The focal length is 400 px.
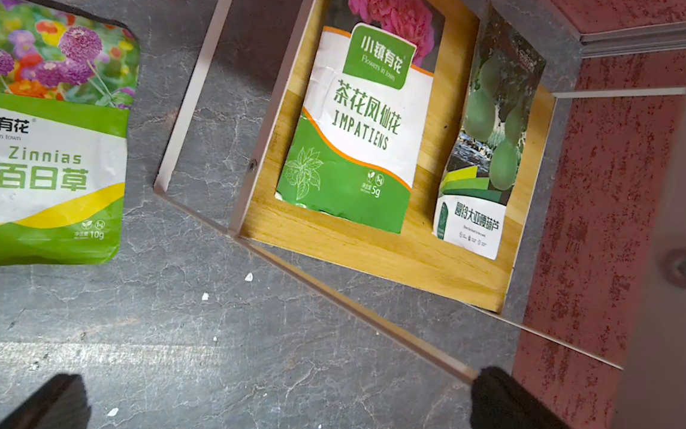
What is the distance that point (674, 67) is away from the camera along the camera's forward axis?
2.525 feet

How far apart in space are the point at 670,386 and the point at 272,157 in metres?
0.17

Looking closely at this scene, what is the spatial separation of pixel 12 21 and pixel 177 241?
0.666 feet

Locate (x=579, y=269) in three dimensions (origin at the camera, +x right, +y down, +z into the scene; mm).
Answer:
(419, 85, 835)

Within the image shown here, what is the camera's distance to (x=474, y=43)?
0.32 metres

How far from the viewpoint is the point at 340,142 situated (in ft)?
0.78

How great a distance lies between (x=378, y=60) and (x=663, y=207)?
0.581ft

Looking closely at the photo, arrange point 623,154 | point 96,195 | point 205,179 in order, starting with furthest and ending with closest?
point 623,154, point 205,179, point 96,195

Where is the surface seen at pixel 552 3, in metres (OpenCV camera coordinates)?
(0.369, -0.360, 0.760)

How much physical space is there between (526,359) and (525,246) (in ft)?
0.70

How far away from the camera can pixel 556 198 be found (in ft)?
2.87

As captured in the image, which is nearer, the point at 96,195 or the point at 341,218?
the point at 341,218

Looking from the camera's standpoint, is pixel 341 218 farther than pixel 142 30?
No

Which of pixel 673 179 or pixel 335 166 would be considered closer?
pixel 673 179

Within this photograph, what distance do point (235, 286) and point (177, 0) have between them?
0.838 ft

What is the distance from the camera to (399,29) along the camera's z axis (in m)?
0.25

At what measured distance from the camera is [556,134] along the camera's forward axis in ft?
2.63

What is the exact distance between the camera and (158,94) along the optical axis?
0.31m

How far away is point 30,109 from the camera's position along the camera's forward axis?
0.808 feet

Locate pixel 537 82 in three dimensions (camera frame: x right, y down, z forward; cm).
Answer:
(16.9, -11.3, 38.2)

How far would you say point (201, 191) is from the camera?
357mm

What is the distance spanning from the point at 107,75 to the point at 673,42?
2.946 ft

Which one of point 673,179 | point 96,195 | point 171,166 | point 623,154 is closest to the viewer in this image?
point 673,179
